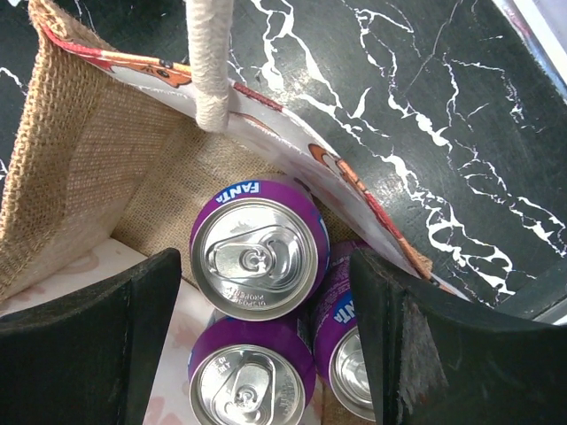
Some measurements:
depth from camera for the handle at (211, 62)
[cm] approx. 8.7 cm
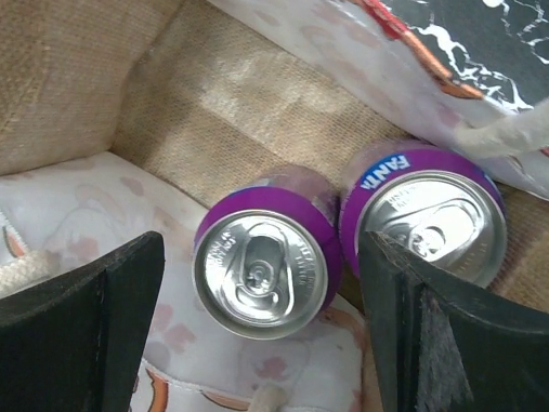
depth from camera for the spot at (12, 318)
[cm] approx. 7.5 cm
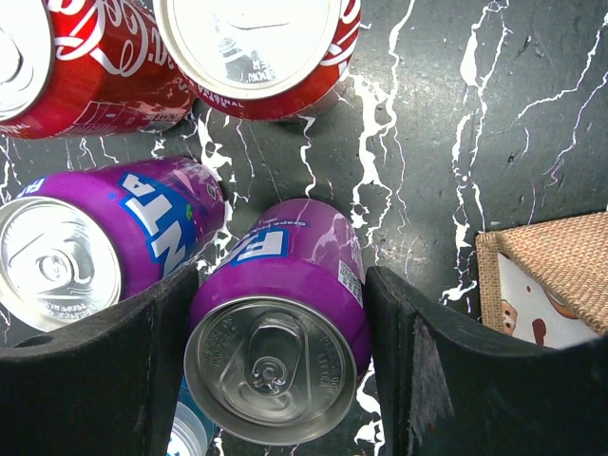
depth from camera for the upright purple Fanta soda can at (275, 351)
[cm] approx. 11.1 cm
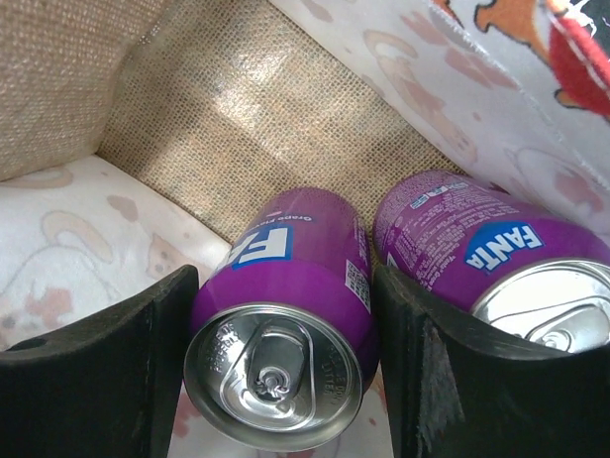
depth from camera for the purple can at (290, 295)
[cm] approx. 10.4 cm
